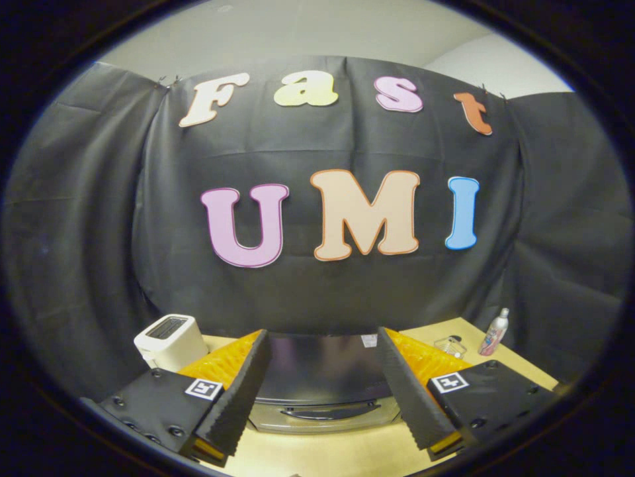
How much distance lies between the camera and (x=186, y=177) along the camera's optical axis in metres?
0.647

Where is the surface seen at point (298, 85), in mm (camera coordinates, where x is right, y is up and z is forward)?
(-75, 660, 615)

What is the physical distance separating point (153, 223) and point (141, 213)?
3.65 inches

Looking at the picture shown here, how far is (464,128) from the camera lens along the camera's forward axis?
642 mm

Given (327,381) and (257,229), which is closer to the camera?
(327,381)

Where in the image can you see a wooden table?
(325,454)

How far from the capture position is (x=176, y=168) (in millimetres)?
640

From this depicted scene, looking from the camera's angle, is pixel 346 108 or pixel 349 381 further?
pixel 346 108

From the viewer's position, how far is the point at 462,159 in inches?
26.04

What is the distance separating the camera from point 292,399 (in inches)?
9.22

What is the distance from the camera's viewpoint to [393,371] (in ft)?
0.306

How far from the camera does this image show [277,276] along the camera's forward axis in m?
0.704

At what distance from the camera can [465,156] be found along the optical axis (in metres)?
0.660

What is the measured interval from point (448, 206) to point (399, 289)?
397mm

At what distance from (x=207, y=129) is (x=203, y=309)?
0.776 m

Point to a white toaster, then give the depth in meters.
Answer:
(169, 340), 0.388 meters

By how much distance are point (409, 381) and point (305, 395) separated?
0.269 m

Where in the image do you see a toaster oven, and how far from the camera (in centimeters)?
(321,390), 25.4 centimeters

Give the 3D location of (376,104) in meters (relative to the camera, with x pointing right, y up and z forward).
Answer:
(0.210, 0.570, 0.631)

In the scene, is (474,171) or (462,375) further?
(474,171)
